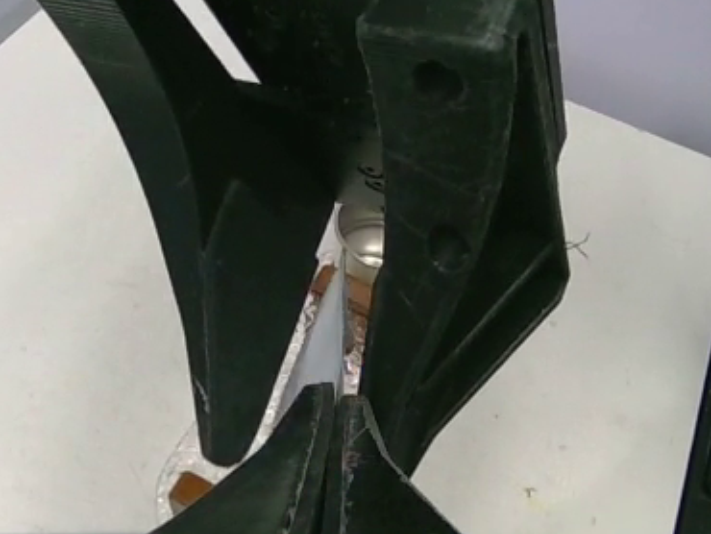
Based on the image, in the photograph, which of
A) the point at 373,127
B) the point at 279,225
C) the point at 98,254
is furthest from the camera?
the point at 98,254

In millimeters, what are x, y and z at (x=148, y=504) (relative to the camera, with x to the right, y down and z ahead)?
(-137, 158, 493)

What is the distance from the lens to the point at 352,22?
0.133 metres

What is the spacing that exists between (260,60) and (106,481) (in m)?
0.414

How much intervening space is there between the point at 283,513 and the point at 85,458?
0.468 metres

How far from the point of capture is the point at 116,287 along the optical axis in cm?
58.8

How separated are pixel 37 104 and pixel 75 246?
16.6 cm

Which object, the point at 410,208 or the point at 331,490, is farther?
the point at 410,208

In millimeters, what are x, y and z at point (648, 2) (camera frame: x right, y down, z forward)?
(273, -245, 717)

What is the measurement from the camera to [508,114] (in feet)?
0.373

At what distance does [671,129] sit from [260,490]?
0.806 m

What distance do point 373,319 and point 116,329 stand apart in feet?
1.498

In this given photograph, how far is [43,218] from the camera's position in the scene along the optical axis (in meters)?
0.617

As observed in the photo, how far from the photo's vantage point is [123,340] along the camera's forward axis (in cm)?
56.2

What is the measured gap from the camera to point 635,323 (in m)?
0.629

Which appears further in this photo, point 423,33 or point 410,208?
point 410,208

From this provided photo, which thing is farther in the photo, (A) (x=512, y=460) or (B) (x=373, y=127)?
(A) (x=512, y=460)

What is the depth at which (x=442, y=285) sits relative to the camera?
0.139 m

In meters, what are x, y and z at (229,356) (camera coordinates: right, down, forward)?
(-0.030, 0.022, 0.182)

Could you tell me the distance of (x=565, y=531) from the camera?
51.7cm

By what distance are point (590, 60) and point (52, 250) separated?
0.548m

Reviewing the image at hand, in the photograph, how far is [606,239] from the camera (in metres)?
0.679

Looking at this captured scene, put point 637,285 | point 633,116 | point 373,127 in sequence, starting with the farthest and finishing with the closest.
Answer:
point 633,116, point 637,285, point 373,127
